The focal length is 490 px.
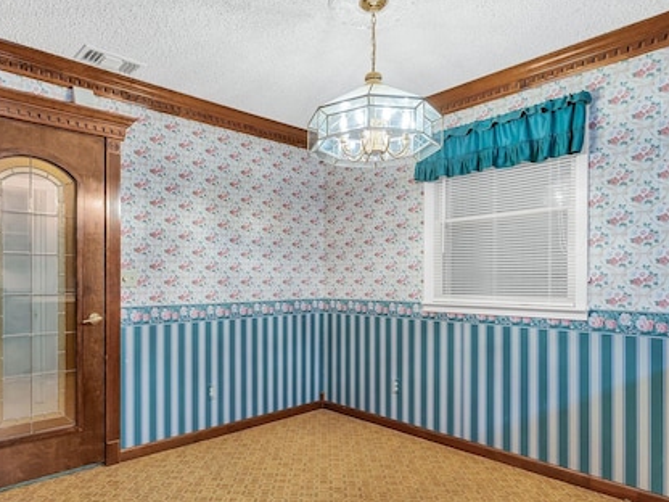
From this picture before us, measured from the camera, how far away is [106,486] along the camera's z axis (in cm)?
283

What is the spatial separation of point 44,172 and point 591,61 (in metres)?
3.46

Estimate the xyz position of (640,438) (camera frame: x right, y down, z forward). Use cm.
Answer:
(172, 107, 292)

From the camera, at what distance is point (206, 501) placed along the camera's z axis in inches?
106

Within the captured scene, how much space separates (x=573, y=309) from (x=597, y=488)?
3.52 ft

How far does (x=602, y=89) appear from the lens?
3.24 meters

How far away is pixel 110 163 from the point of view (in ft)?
10.8

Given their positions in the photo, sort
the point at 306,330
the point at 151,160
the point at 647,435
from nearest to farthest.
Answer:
the point at 647,435, the point at 151,160, the point at 306,330

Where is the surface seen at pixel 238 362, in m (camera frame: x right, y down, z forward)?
(-0.82, 0.96, 4.09)

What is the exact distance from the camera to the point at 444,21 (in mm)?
2851

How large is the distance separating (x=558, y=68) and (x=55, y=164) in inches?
129

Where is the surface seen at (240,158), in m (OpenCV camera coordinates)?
(-0.81, -0.78, 4.21)

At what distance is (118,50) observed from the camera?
3018 millimetres

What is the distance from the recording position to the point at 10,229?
2.83 metres

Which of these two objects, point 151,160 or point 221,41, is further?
point 151,160

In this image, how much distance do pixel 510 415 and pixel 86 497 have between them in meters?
2.79

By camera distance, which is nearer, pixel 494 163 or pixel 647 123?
pixel 647 123

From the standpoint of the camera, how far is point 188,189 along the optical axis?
3.80 metres

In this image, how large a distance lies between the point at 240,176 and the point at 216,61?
113 centimetres

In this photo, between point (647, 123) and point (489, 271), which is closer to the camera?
point (647, 123)

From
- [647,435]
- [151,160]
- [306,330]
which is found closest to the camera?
[647,435]

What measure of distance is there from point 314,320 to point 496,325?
5.78 feet

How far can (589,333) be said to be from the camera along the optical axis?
3.18 metres
